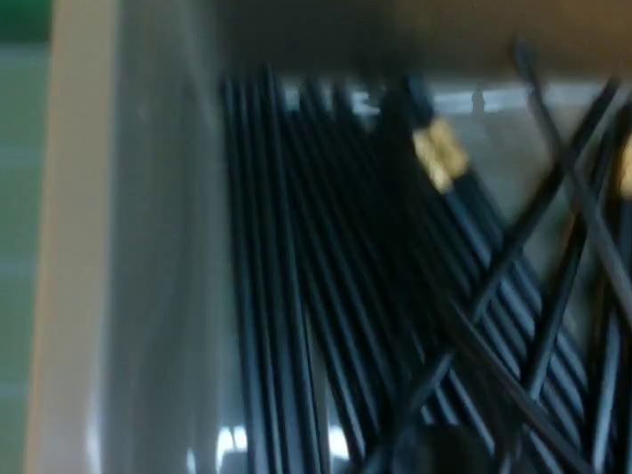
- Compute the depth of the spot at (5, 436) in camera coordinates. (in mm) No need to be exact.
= 229
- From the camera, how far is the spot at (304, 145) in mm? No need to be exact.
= 264
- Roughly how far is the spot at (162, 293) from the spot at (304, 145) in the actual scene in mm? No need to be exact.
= 86
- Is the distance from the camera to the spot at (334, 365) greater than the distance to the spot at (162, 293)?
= Yes
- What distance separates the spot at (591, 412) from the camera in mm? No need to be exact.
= 236
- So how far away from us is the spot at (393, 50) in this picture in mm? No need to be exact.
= 268
